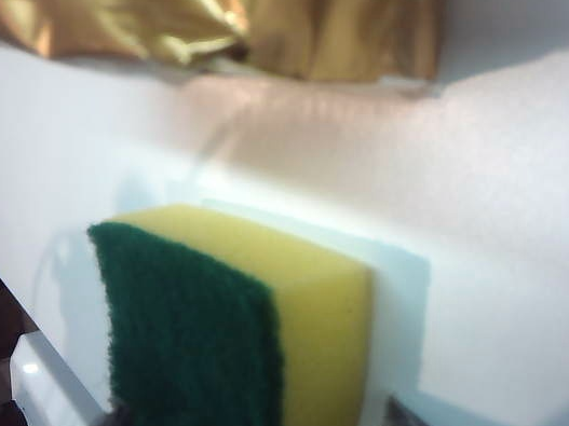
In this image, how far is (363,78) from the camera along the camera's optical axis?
0.079 metres

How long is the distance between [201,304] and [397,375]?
40 mm

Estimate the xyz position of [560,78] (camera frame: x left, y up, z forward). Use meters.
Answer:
(-0.037, 0.018, 0.065)

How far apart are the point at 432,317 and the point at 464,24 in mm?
49

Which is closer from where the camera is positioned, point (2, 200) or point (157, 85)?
point (157, 85)

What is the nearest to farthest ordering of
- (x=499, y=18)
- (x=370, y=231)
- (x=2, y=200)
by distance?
(x=499, y=18) < (x=370, y=231) < (x=2, y=200)

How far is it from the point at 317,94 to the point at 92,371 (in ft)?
0.587

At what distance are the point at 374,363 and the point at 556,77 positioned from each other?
62 mm

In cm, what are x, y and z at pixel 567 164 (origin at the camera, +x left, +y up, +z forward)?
(-3.9, 0.7, 6.6)

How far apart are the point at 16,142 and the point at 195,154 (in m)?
0.153

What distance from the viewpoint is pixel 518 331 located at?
75 mm

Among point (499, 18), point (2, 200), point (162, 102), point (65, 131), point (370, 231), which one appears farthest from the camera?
point (2, 200)

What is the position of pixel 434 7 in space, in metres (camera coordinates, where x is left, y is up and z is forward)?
(-0.023, 0.032, 0.075)

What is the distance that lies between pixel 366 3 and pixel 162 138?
0.278ft

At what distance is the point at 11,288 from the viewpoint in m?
0.298

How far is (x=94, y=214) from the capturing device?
18.9cm

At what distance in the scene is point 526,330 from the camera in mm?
74

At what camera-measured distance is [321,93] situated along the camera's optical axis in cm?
9.6

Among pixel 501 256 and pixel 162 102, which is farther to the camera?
pixel 162 102

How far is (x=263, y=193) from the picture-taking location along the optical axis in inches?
4.51

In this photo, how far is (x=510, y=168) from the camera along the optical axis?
72 mm

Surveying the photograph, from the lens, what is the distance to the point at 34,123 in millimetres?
220

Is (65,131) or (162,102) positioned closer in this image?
(162,102)
